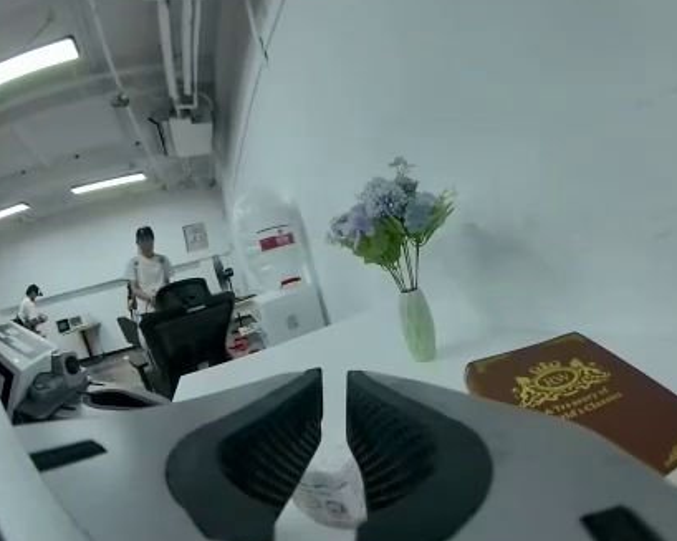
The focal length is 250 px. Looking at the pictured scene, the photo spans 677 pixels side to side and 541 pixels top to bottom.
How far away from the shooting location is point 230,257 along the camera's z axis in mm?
5552

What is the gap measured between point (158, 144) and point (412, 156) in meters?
4.51

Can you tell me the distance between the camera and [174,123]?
8.338ft

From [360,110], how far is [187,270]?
224.75 inches

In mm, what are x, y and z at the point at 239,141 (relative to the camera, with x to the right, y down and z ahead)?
(-1064, -1370, 2349)

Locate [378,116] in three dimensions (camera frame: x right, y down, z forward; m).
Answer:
(0.108, -0.405, 0.586)

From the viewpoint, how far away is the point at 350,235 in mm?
394

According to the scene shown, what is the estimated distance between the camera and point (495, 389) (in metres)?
0.23

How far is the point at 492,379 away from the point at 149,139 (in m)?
4.76

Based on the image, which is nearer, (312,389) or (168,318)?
(312,389)

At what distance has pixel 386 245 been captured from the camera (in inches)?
15.98

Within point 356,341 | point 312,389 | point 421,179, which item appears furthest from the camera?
point 356,341

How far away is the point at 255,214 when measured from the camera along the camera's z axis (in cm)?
121.9

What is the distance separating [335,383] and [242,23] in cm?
261.4

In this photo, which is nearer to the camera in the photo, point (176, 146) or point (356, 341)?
point (356, 341)

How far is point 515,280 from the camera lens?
40.2cm

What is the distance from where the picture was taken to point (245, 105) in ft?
5.91

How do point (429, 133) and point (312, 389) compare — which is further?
point (429, 133)

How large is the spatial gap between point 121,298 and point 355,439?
20.805 ft

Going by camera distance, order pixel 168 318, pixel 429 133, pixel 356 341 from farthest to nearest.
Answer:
1. pixel 168 318
2. pixel 356 341
3. pixel 429 133

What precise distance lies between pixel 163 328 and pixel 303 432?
54.54 inches

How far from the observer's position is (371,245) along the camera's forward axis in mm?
401

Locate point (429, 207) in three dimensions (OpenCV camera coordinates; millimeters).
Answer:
(130, -88, 338)
